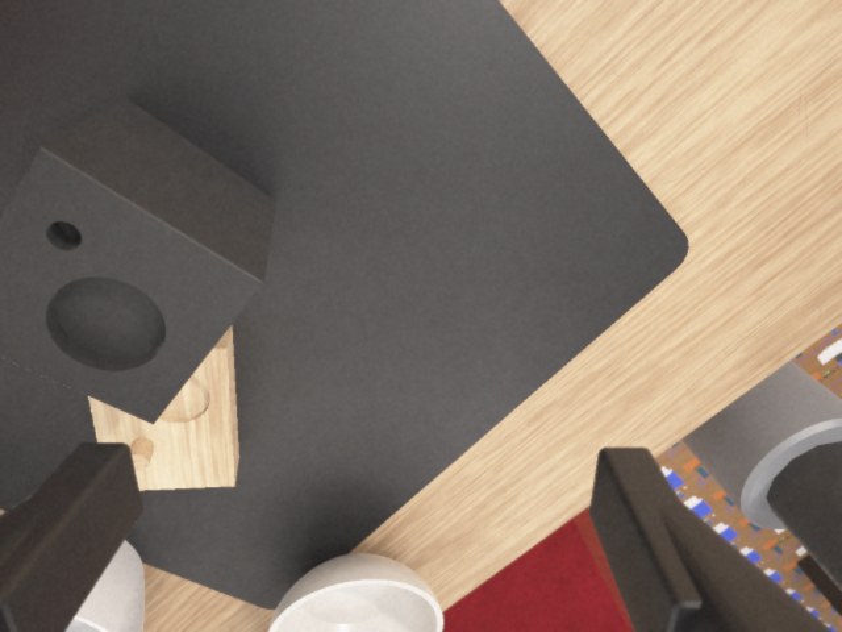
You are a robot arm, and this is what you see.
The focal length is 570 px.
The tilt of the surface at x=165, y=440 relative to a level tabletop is 0°.
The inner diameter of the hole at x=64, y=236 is 8 mm.
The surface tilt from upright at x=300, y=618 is 43°.
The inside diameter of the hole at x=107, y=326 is 30 mm.
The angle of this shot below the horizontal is 59°.
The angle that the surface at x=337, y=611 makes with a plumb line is 90°.
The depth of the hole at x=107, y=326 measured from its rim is 7 mm.
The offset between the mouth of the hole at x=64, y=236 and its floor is 8 mm.
